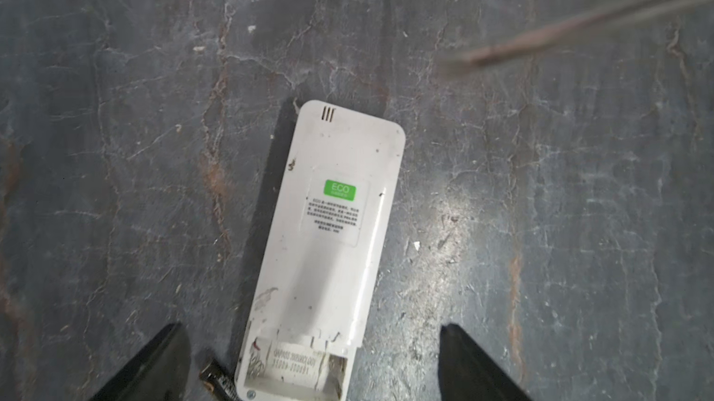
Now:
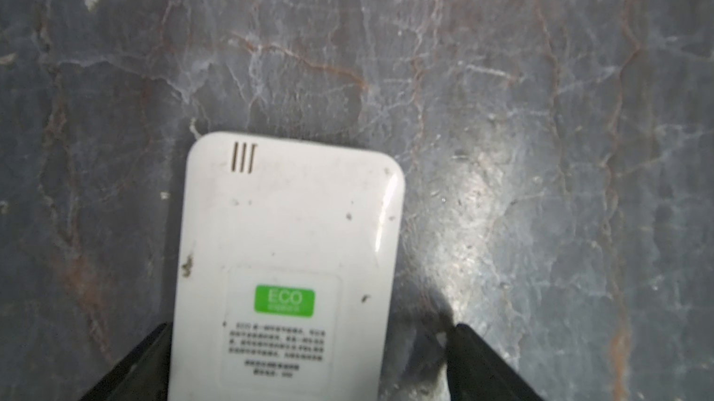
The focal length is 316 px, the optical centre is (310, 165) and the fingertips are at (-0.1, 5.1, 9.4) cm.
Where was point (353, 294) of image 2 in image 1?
[375, 191]
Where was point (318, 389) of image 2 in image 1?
[352, 242]
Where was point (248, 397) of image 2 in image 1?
[313, 241]
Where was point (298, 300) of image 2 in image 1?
[346, 190]
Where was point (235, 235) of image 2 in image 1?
[319, 151]
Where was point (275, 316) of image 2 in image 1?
[333, 198]
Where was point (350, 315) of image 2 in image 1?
[372, 203]
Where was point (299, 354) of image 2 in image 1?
[344, 220]
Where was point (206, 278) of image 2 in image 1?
[300, 172]
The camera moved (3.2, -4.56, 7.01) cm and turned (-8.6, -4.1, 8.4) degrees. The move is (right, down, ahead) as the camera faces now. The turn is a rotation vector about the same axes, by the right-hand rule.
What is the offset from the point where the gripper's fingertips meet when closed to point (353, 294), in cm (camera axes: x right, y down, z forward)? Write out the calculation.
Match in image 1: (375, 191)
Lens distortion: small
Corrected for the turn = (375, 191) rotated by (8.6, 4.1, -8.4) degrees = (399, 132)
Parallax in y = 132 - 294 = -162 px
Pixels from centre = 132 - 165 = -33 px
Depth = (focal length · move down - pixels from centre · move ahead) / parallax = (316 · (-4.56) - (-33) · 7.01) / (-162) = (-1440.96 - (-231.33)) / (-162) = -1209.63 / (-162) = 7.5 cm
Right of the camera ≈ 1.0 cm
Down from the camera ≈ 2.9 cm
From the fingertips = (right, down, depth) - fingertips = (1.0, 2.9, 7.5) - (-0.1, 5.1, 9.4) = (1.1, -2.2, -1.9) cm
Is that point where the fingertips would close? no
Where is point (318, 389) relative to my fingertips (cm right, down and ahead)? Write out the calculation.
Match in image 1: (352, 242)
Lens distortion: small
Corrected for the turn = (352, 242) rotated by (8.6, 4.1, -8.4) degrees = (381, 186)
Parallax in y = 186 - 389 = -203 px
Pixels from centre = 186 - 165 = 21 px
Depth = (focal length · move down - pixels from centre · move ahead) / parallax = (316 · (-4.56) - 21 · 7.01) / (-203) = (-1440.96 - 147.21) / (-203) = -1588.17 / (-203) = 7.8 cm
Right of the camera ≈ 0.2 cm
Down from the camera ≈ 5.2 cm
From the fingertips = (right, down, depth) - fingertips = (0.2, 5.2, 7.8) - (-0.1, 5.1, 9.4) = (0.3, 0.1, -1.6) cm
Is that point where the fingertips would close? yes
